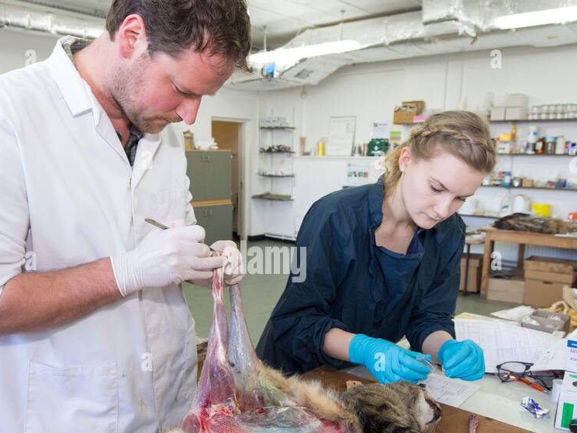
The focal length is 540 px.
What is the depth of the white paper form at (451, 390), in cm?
163.8
